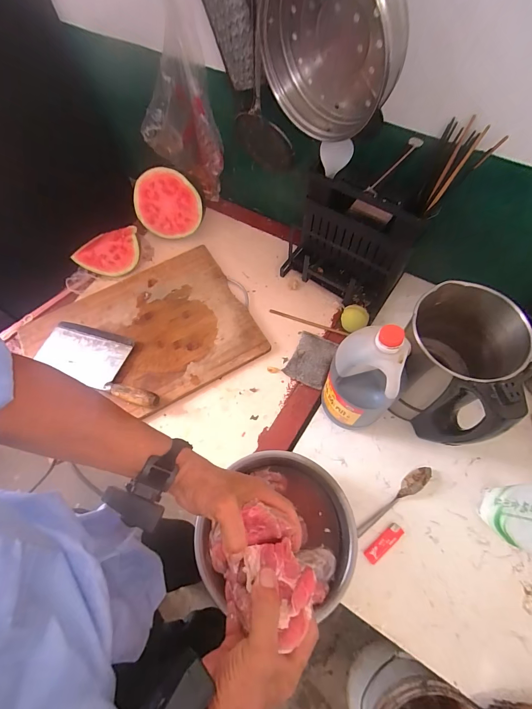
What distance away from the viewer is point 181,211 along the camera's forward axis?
85.6 centimetres

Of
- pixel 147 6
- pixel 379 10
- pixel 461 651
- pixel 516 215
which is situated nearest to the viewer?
pixel 379 10

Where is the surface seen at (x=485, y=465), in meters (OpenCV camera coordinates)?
(0.405, 0.206, 0.599)

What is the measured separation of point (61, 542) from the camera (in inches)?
12.07

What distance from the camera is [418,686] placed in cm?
72.4

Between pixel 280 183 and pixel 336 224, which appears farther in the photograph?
pixel 280 183

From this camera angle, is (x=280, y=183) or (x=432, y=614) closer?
(x=432, y=614)

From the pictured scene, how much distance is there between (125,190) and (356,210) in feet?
2.693

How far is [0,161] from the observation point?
98.1cm

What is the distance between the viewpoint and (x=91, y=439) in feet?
1.097

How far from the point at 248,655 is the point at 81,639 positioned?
14.1cm

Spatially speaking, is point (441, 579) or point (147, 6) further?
point (147, 6)

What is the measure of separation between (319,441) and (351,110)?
61.3cm

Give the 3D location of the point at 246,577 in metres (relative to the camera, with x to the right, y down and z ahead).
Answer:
(-0.020, 0.234, 0.339)

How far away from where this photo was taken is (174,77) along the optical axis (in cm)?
74.7

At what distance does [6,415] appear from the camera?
0.985 feet

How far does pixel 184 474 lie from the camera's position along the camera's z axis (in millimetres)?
366

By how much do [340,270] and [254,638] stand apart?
0.717m

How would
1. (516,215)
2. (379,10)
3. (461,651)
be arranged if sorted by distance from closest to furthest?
(379,10) → (461,651) → (516,215)

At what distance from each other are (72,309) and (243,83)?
648mm

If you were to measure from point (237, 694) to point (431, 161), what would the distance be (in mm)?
738

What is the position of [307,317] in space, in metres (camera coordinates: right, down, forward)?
(0.100, -0.089, 0.780)

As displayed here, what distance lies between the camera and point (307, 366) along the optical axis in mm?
702
